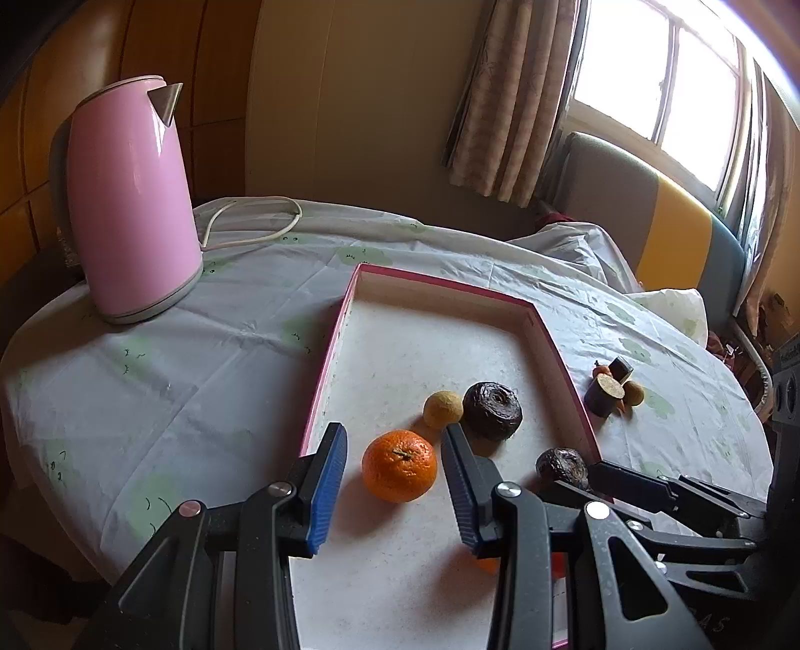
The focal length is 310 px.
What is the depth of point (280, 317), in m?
0.260
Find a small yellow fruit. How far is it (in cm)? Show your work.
Position in the image: (443, 409)
Endpoints: (423, 418), (461, 400)
Size in pixels = sqrt((461 - 423)^2 + (418 - 400)^2) = 42 px
Real size ≈ 2.7 cm
Distance from the camera = focal length * real size / size in pixels = 310 * 2.7 / 42 = 19.9 cm
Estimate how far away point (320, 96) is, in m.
1.005
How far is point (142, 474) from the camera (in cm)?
13.3
